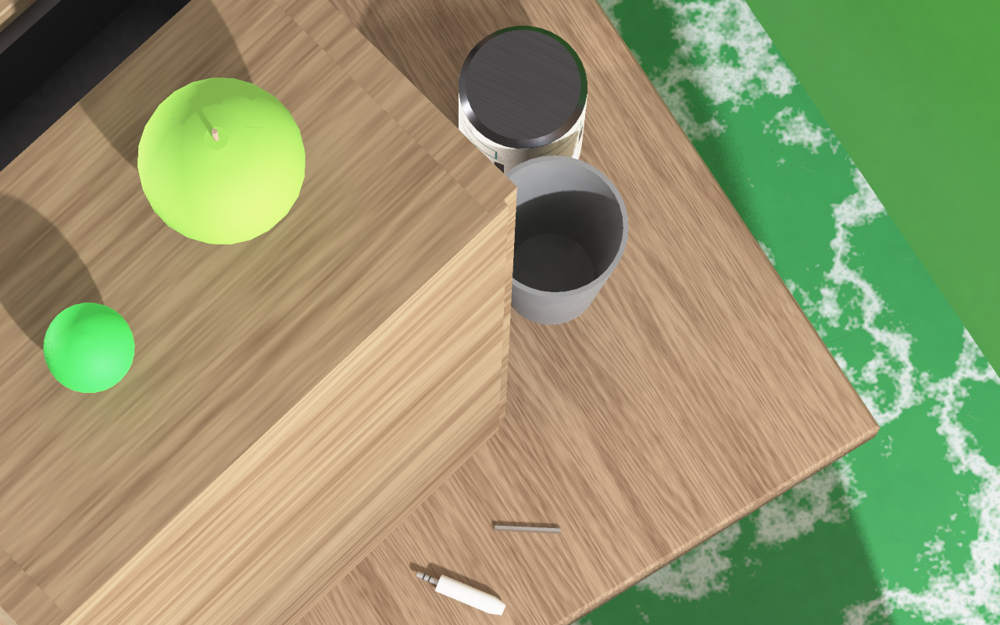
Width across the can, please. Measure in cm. Probably around 7 cm.
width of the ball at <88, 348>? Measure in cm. Best guess: 4 cm.
